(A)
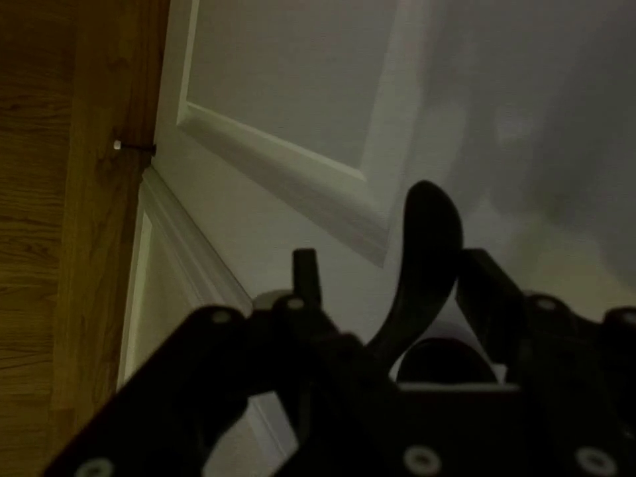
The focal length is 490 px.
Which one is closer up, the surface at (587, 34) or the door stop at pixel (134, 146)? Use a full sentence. In this photo, of the surface at (587, 34) and the door stop at pixel (134, 146), the one closer to the camera is the surface at (587, 34).
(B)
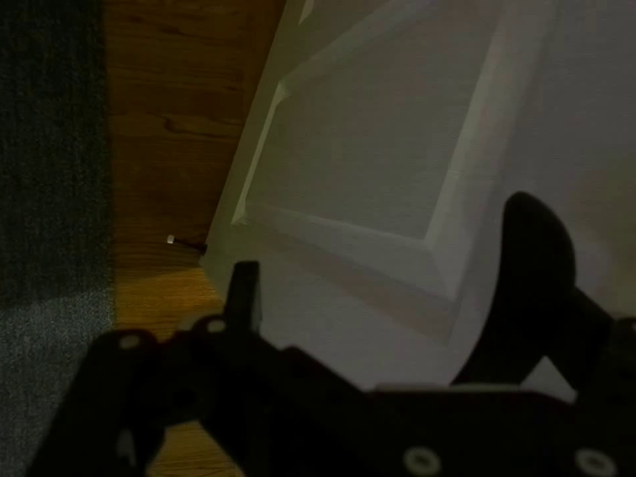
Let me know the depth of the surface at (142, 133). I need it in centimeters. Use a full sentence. Measured from the camera, the surface at (142, 133) is 99.2 cm away.
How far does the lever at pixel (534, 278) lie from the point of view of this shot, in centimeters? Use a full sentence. The estimated depth of the lever at pixel (534, 278) from the camera is 15.4 cm.
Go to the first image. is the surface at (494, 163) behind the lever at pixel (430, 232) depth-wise yep
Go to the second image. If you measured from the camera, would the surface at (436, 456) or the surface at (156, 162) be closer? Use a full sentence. Between the surface at (436, 456) and the surface at (156, 162), the one more in the foreground is the surface at (436, 456).
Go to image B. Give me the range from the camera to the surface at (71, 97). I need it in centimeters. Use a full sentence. The surface at (71, 97) sits 93.1 cm from the camera.
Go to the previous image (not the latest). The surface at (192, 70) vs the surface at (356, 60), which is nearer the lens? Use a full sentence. Comparing how far the surface at (192, 70) and the surface at (356, 60) are from the camera, the nearer is the surface at (356, 60).
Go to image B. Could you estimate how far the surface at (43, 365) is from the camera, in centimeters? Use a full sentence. The distance between the lens and the surface at (43, 365) is 95.6 cm.
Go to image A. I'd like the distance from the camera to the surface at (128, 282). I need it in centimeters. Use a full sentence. The camera sees the surface at (128, 282) at a depth of 112.3 cm.
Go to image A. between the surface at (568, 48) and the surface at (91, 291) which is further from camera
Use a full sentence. Of the surface at (568, 48) and the surface at (91, 291), the camera is farther from the surface at (91, 291).
